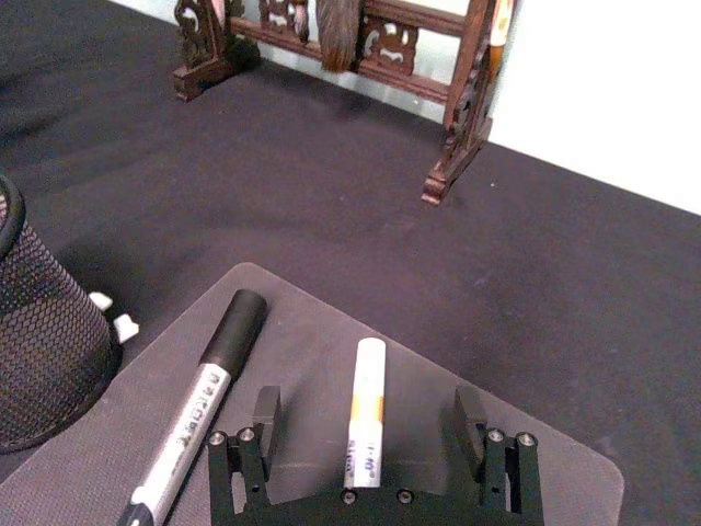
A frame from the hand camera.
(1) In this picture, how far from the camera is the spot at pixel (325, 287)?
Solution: Roughly 26 centimeters
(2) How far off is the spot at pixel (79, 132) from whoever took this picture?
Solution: Roughly 36 centimeters
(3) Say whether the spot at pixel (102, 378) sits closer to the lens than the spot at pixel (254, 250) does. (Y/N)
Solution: Y
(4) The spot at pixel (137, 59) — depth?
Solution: Roughly 44 centimeters
